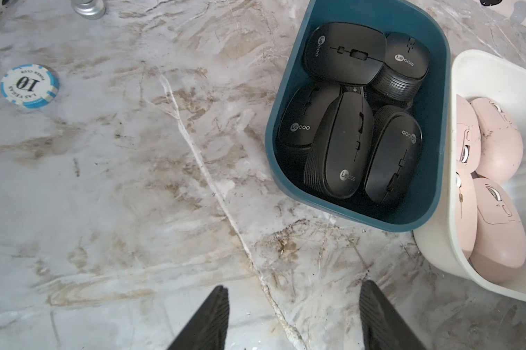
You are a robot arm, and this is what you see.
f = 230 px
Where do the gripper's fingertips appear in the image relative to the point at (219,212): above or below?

below

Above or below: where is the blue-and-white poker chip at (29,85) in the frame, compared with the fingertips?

above

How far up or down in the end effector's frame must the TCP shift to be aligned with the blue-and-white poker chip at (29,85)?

2.0 in up

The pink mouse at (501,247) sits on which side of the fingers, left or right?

right

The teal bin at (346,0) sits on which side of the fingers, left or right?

right

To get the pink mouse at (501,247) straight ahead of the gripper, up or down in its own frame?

down

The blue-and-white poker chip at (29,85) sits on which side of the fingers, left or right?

left

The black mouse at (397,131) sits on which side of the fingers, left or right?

right

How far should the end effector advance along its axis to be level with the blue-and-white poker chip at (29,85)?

~6.4 in

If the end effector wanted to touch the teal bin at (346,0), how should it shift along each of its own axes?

2.6 in right, 4.9 in up, 10.2 in forward

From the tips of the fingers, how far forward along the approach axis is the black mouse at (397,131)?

~5.9 in

